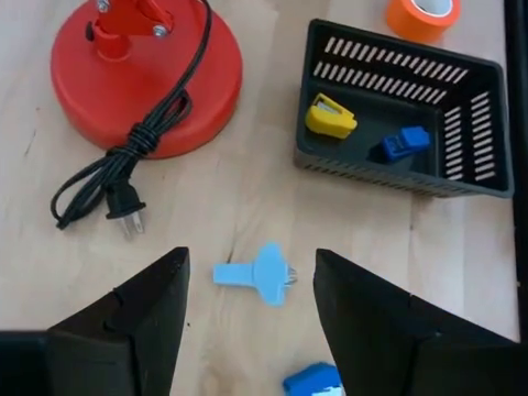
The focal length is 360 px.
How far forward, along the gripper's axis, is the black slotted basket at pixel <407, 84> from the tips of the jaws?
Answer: 0.220 metres
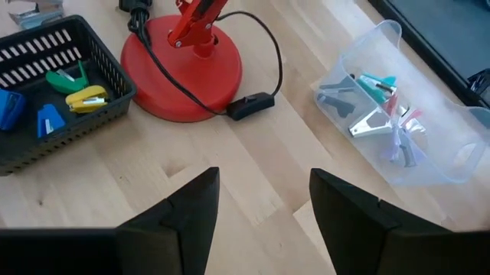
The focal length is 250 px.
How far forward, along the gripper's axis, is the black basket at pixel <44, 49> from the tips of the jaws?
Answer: 0.177 metres
